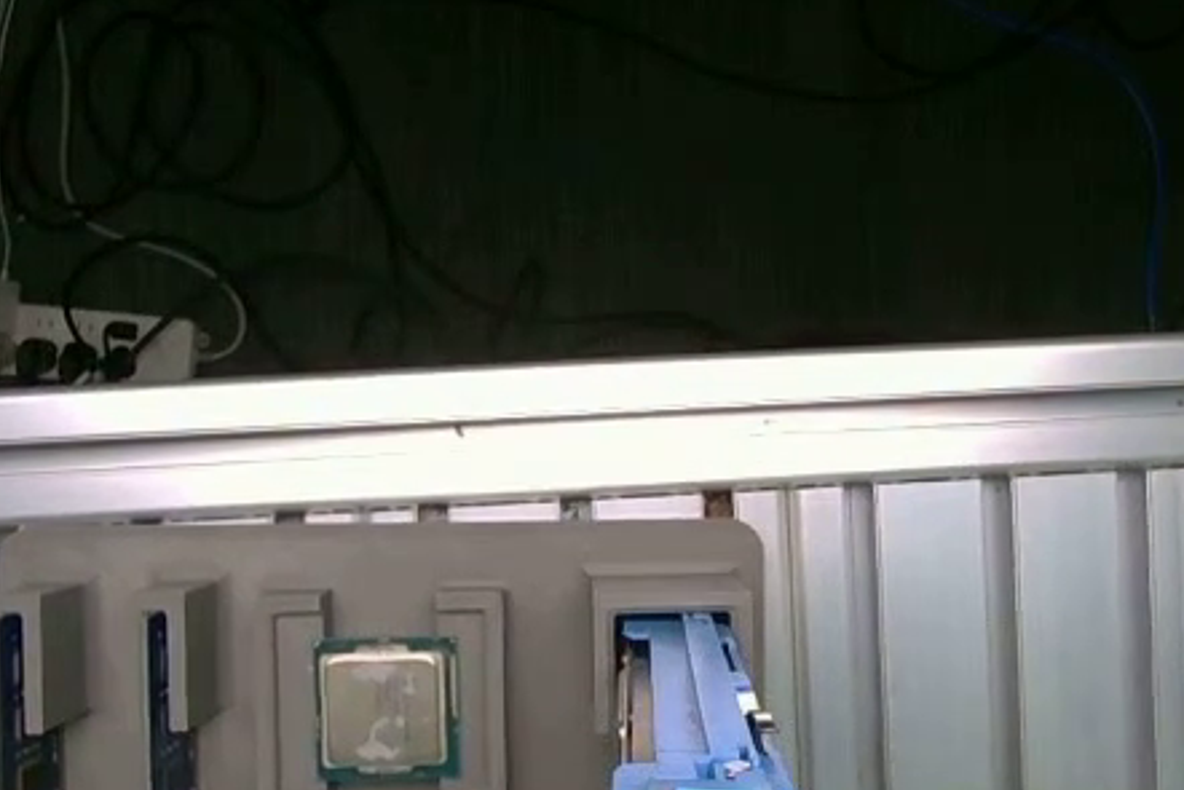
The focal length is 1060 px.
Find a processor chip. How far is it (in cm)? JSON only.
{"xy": [384, 692], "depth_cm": 27.4}
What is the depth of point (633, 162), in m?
1.120
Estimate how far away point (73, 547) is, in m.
0.284
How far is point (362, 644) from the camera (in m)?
0.276
